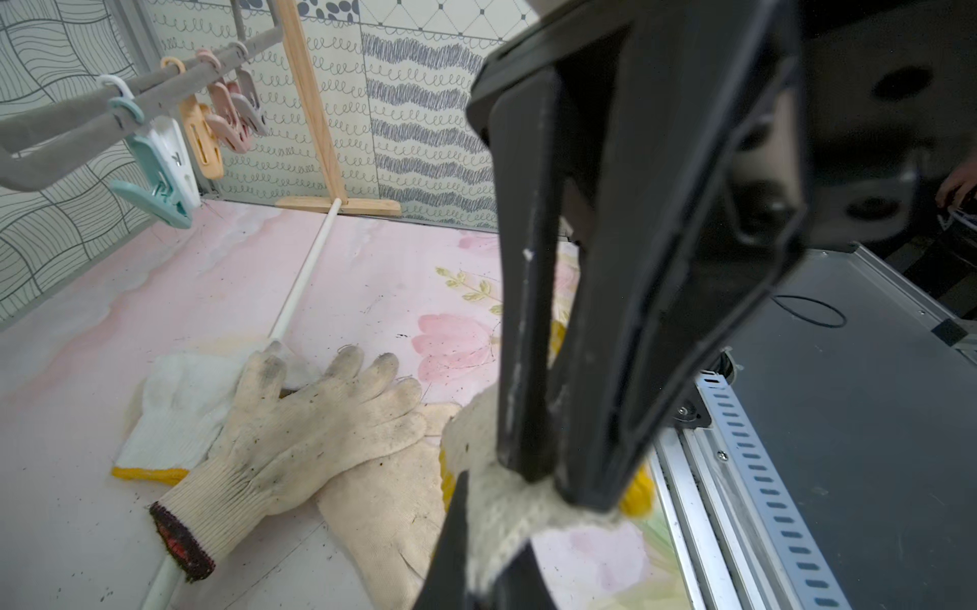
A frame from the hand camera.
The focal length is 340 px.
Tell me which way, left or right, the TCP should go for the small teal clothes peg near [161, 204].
left
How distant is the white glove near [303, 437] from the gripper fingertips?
about 10.7 inches
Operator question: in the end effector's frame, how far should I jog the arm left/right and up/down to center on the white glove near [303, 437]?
left 6.3 inches, down 6.1 inches
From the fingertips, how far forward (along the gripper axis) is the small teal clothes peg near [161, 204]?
about 5.9 inches
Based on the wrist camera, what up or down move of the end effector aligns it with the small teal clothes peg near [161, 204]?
up 1.6 inches
